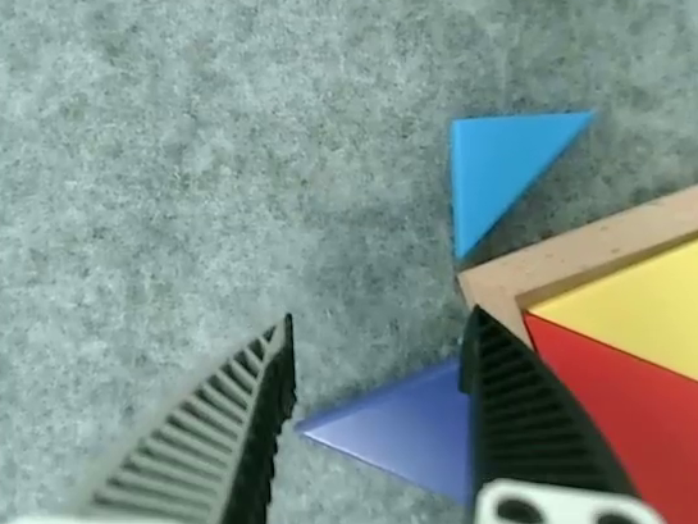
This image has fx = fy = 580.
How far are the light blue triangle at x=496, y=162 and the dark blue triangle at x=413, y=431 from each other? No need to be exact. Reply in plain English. Around 69 millimeters.
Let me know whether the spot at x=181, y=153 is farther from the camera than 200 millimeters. no
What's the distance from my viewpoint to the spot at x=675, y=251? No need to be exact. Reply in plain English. It's about 135 millimeters away.
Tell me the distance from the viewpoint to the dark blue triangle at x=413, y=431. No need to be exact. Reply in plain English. About 144 millimeters.
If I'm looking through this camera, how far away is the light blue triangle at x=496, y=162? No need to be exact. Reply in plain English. Somewhere near 141 millimeters.
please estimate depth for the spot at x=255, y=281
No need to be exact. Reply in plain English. 159 millimeters or so.
